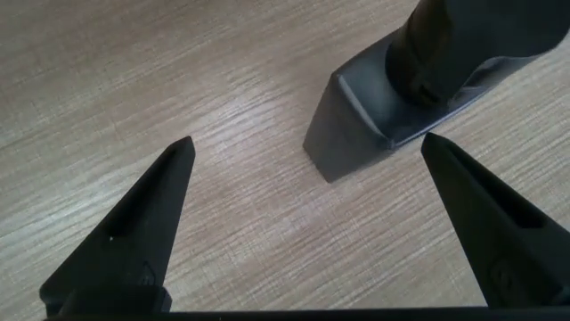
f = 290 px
Input: From the camera's point of view, how much farther is the spot at (306, 147) than the spot at (142, 190)?
Output: 119 mm.
Input: How do the spot at (444, 151) and the spot at (534, 238) compare, which is closer to the camera?
Output: The spot at (534, 238).
Input: If you stretched a string from the spot at (110, 263) straight to the spot at (534, 238), how long would it be?
Output: 103 mm.
Input: Depth to the spot at (110, 263), please.
Output: 69 mm.
Input: What's the camera's distance to the spot at (530, 239)?
Output: 71 mm.
Input: Estimate how far the spot at (444, 151) lies from the spot at (306, 147) in the physical scene.
Output: 112 mm.
Input: Say whether the spot at (118, 245) is located less than 100 mm from the camera that shot this. Write 1 for yes and 0 for no.
Output: 1
